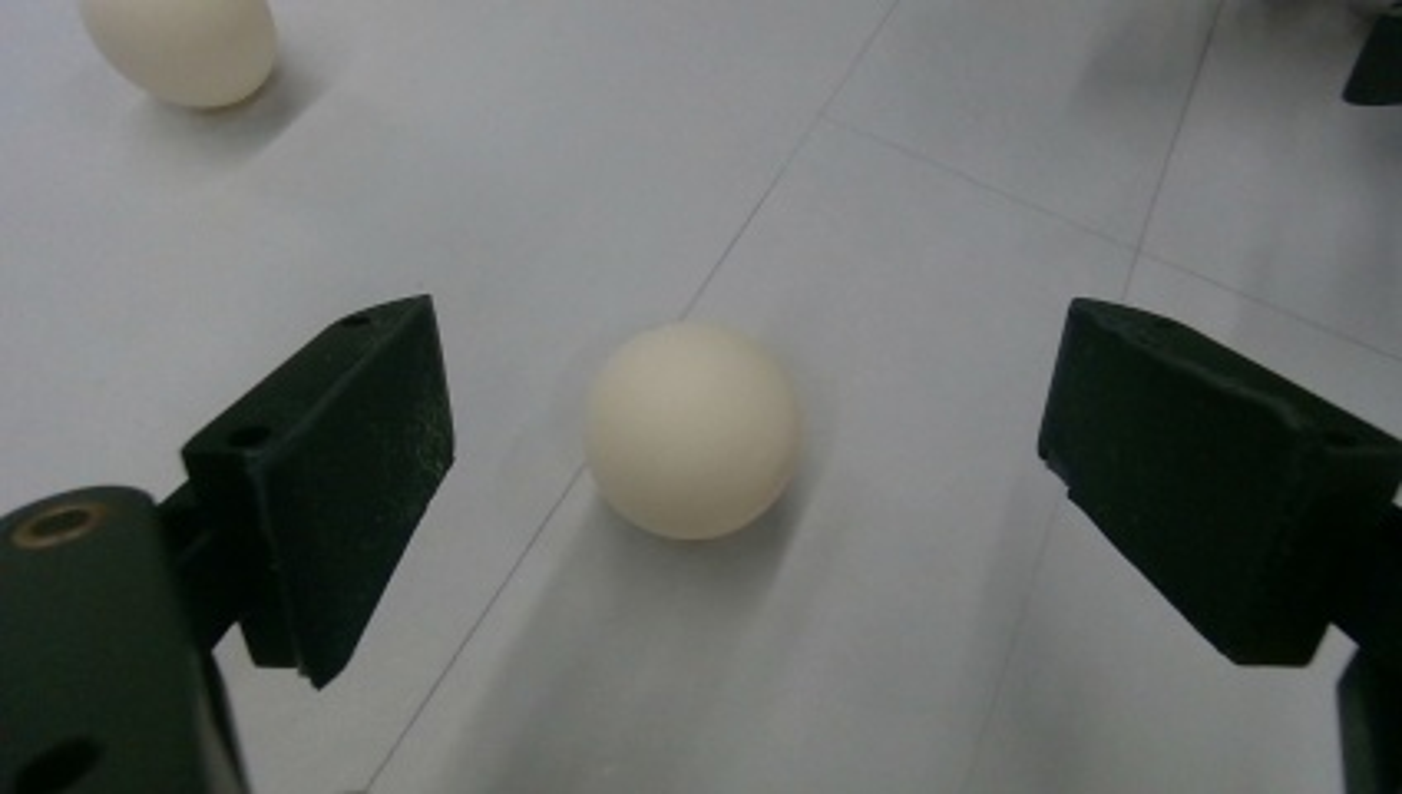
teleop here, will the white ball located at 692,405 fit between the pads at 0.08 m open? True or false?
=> True
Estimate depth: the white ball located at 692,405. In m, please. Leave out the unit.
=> 0.12
